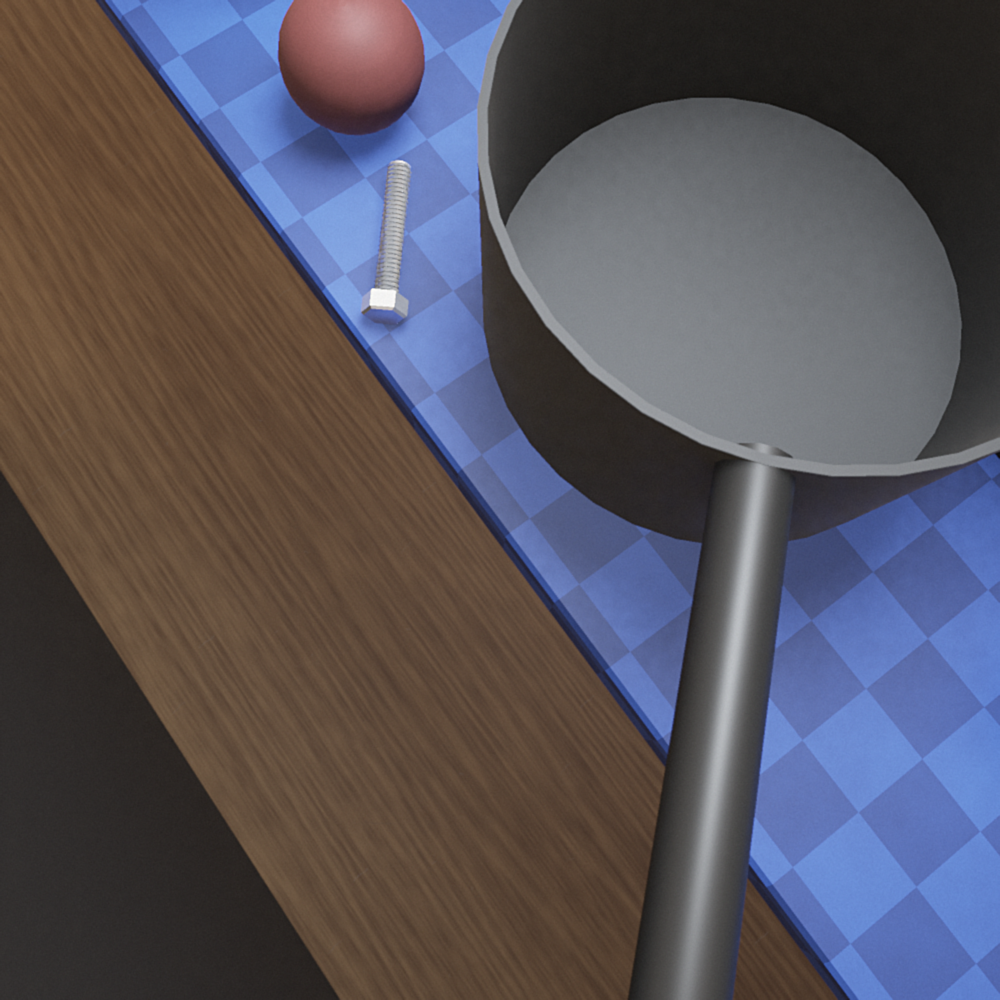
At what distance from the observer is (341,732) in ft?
3.517

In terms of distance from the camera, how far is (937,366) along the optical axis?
373 mm

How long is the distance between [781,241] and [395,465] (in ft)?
2.628

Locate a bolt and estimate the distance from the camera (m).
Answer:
[390, 250], 0.369 m

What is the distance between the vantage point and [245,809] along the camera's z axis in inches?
41.33

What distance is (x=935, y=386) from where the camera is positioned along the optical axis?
0.371 meters

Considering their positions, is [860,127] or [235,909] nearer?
[860,127]

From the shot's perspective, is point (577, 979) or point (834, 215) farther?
point (577, 979)

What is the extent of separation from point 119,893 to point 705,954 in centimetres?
62.4

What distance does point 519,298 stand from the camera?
0.865 feet

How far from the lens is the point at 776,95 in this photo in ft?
1.288

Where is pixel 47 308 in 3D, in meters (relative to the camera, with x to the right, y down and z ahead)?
(-0.562, -0.238, 1.179)

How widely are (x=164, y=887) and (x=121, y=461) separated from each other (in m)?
0.542

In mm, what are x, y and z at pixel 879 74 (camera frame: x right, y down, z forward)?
(144, -162, 361)

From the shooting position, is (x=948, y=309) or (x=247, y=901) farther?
(x=247, y=901)

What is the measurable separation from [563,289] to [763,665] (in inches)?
7.78

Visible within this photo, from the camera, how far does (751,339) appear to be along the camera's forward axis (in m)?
0.374

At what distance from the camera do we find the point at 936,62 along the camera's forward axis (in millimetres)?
341
